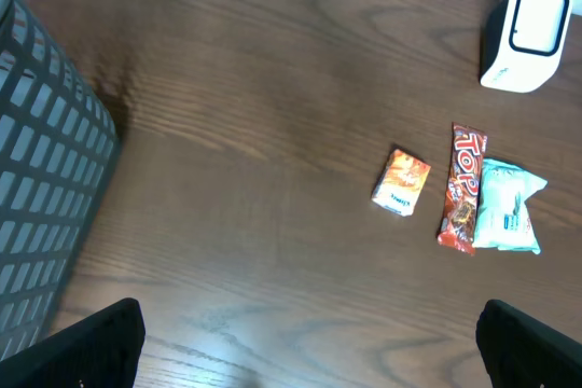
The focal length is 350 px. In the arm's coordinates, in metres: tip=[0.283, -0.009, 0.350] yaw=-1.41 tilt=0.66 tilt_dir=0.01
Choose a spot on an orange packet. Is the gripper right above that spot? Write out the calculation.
Orange packet: at (406, 171)
Going straight down, the gripper lands at: (273, 274)
Error right in the image ≈ 0.170 m
Error up in the image ≈ 0.135 m
Image right, in the arm's axes = (cos(yaw), sin(yaw)) = (cos(-1.41), sin(-1.41)) = (0.160, -0.987)
Image up, in the arm's axes = (-sin(yaw), cos(yaw)) = (0.987, 0.160)
Move = error right · image right + error up · image up = 0.170 · (0.160, -0.987) + 0.135 · (0.987, 0.160) = (0.160, -0.146) m
Goal = tip + move = (0.283, -0.009) + (0.160, -0.146) = (0.443, -0.155) m
Distance to move = √(0.160² + (-0.146)²) = 0.217 m
Lined up (within 0.02 m)? 0.217 ≥ 0.02, so no
